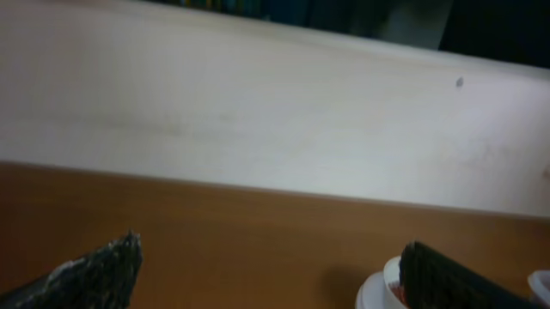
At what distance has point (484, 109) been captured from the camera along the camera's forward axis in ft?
2.239

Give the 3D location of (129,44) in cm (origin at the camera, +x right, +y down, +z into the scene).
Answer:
(-30.8, -23.3, 58.2)

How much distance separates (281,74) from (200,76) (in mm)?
179

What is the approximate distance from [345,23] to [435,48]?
0.848ft

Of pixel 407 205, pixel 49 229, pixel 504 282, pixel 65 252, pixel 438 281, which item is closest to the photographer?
pixel 438 281

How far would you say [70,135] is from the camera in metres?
0.643

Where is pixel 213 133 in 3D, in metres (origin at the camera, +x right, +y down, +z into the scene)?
(-0.148, -0.051, 0.665)

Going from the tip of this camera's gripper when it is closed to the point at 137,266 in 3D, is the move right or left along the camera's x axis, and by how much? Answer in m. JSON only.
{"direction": "left", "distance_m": 0.046}

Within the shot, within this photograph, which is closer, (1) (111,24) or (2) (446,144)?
(1) (111,24)

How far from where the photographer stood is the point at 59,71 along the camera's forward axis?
59.3 centimetres

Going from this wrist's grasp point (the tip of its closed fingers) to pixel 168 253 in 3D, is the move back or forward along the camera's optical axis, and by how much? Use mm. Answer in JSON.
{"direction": "forward", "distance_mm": 378}

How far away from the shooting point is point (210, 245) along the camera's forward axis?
1.671 feet

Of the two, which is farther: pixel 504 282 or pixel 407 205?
pixel 407 205

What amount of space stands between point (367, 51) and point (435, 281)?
619 millimetres

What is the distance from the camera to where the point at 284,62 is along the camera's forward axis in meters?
0.614

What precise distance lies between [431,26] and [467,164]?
0.371 m

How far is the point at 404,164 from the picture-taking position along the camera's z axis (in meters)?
0.726

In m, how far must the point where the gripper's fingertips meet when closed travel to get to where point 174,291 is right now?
0.384

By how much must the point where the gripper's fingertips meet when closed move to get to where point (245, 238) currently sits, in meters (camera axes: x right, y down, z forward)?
(-0.058, 0.128, 0.446)

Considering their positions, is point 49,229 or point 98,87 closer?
point 49,229

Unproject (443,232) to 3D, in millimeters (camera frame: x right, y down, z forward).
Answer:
(405, 187, 670)

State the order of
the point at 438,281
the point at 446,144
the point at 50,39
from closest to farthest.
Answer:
the point at 438,281 → the point at 50,39 → the point at 446,144

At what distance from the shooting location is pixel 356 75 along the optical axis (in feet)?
2.078

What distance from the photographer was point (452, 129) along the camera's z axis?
697mm

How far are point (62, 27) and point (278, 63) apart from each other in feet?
1.467

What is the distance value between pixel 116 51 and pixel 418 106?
0.695 meters

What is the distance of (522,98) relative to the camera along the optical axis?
67.8 cm
